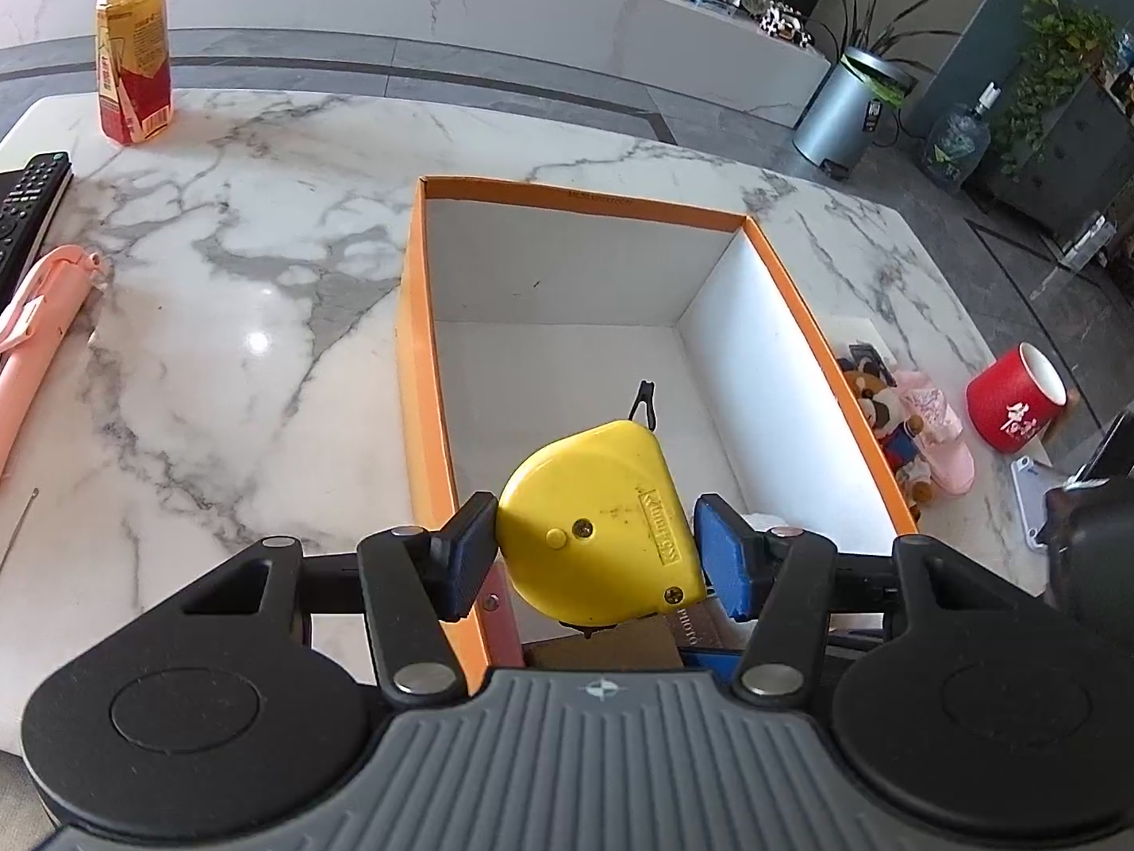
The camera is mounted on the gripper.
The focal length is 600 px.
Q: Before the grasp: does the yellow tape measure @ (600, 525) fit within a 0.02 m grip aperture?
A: No
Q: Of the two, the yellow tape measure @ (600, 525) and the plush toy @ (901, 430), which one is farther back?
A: The plush toy is deeper.
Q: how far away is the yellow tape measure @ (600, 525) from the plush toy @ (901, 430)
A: 35.6 cm or so.
